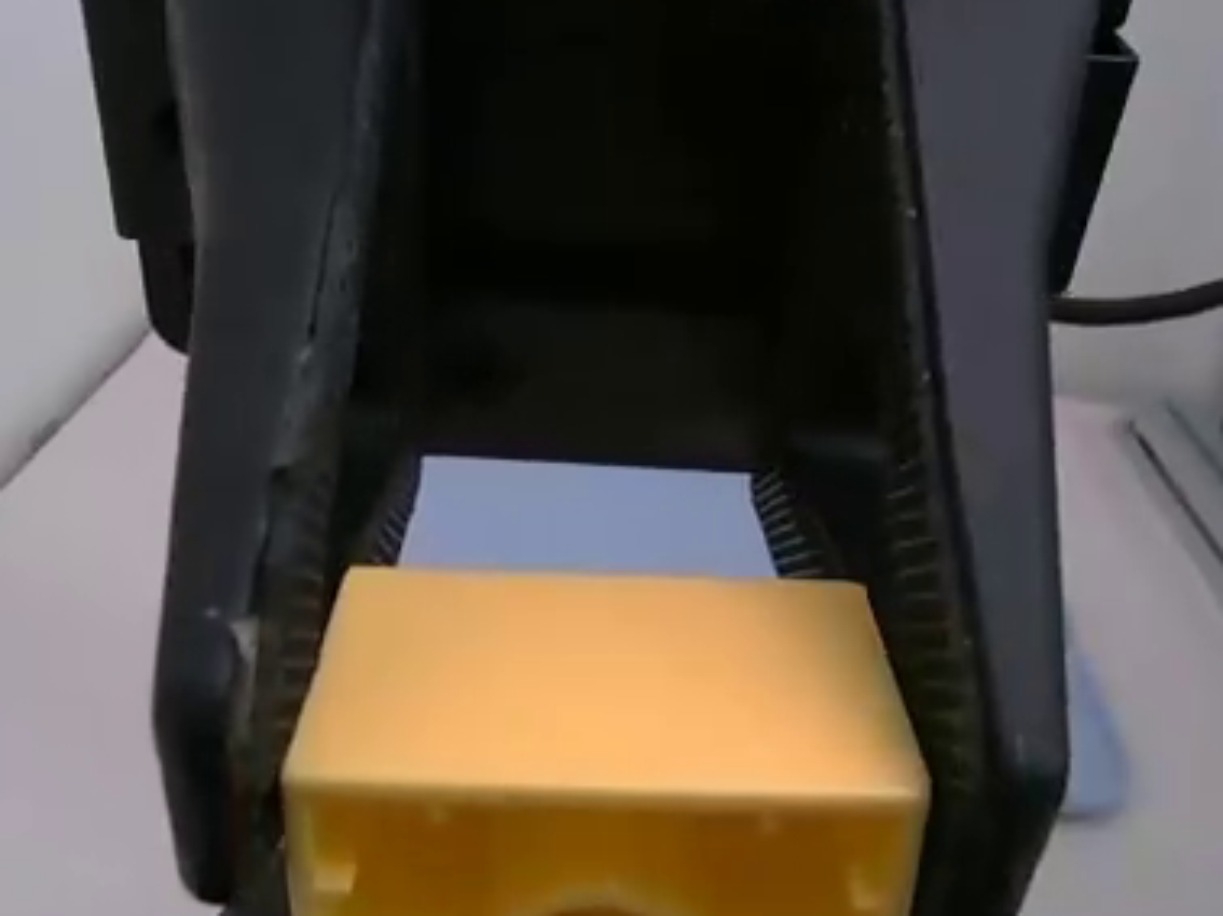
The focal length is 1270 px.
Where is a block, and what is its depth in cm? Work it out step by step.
Location: (603, 684)
Endpoints: (289, 869), (914, 869)
Apparent size = 914 - 289 = 625 px
Actual size ≈ 3.2 cm
Distance = focal length · actual size / apparent size = 1270 · 3.2 / 625 = 6.5 cm
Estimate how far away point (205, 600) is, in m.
0.06
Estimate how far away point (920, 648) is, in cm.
6.9
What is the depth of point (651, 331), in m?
0.13
